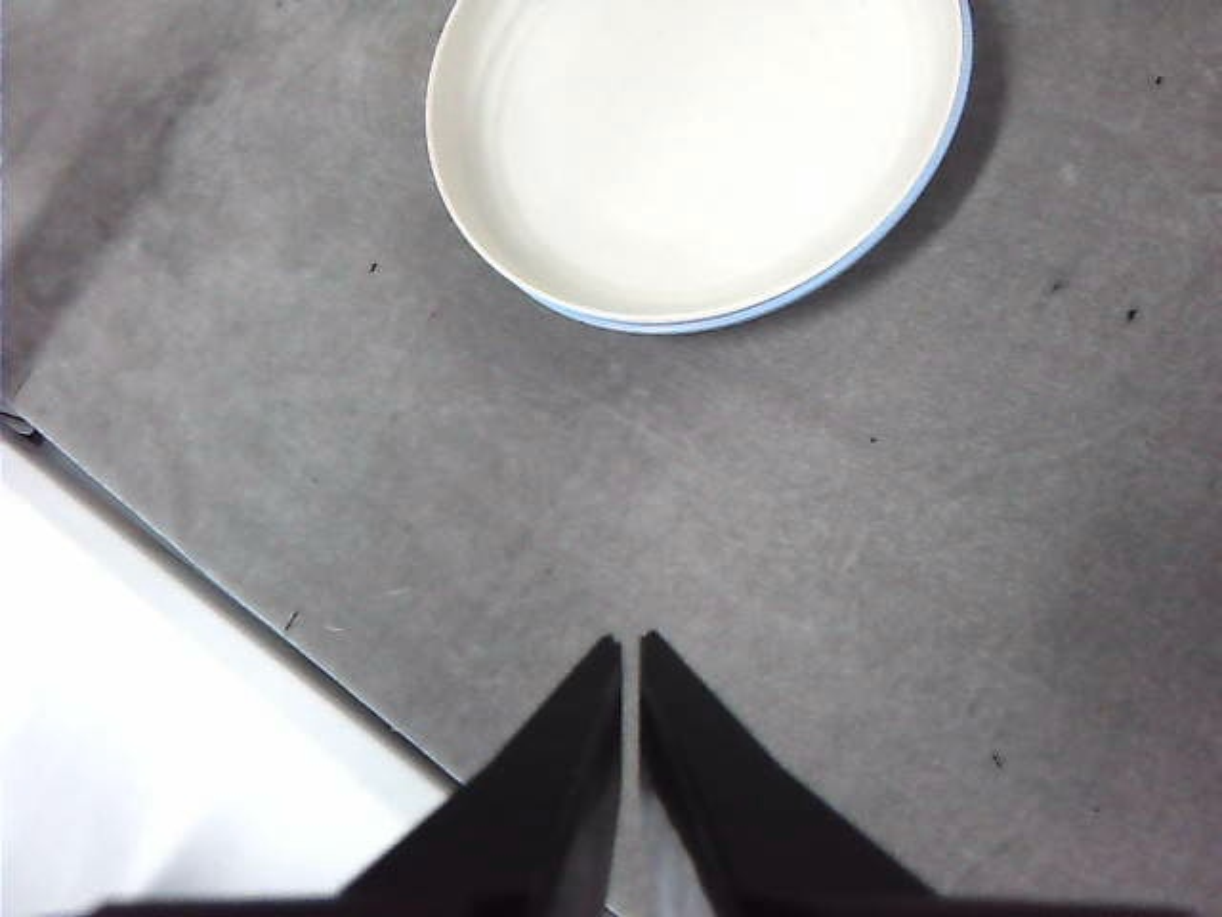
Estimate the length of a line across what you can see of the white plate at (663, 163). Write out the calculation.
Physical size ≈ 19.1 cm
Opposite edges: (432, 166), (936, 166)
Size in pixels = 936 − 432 = 504 px
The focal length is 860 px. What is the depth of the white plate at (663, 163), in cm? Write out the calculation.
Distance from the camera = focal length × physical size ÷ size in pixels = 860 × 19.1 ÷ 504 = 32.6 cm
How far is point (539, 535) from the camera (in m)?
0.33
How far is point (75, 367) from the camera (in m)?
0.43
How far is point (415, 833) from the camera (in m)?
0.07
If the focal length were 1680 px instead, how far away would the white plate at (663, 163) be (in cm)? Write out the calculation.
Distance from the camera = focal length × physical size ÷ size in pixels = 1680 × 19.1 ÷ 504 = 63.7 cm
